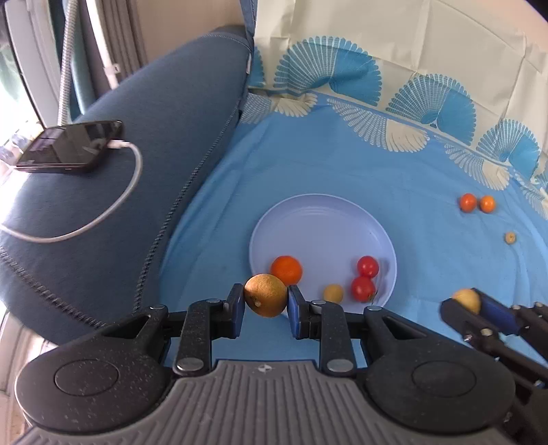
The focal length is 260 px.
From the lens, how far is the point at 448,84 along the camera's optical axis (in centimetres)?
42.4

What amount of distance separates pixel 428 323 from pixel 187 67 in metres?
0.547

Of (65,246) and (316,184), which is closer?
(65,246)

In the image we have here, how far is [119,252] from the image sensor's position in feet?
0.739

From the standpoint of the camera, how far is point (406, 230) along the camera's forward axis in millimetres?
367

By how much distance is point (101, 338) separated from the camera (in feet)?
0.209

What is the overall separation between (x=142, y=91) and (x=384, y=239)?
39.9cm

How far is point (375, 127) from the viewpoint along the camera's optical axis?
497 mm

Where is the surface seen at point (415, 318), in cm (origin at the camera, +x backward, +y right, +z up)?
(-28.3, 19.7, -11.9)

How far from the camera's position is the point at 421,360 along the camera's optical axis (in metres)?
0.056

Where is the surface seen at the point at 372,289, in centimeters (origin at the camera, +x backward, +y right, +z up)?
(-28.5, 12.7, -7.3)

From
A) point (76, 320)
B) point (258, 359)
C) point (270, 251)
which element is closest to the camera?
point (76, 320)

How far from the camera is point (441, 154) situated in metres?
0.479

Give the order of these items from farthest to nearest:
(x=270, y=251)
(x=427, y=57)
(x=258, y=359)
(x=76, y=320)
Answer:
1. (x=427, y=57)
2. (x=270, y=251)
3. (x=258, y=359)
4. (x=76, y=320)

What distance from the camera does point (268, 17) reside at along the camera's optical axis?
0.422 metres

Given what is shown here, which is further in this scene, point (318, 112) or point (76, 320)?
point (318, 112)

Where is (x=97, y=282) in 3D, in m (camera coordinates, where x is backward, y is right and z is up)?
(-0.195, -0.157, -0.049)

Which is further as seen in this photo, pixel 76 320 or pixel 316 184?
pixel 316 184

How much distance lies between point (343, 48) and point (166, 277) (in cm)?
56.6

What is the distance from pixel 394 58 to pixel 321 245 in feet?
1.531

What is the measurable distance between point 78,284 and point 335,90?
60.8cm

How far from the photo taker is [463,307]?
129mm

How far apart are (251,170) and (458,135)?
0.558 m
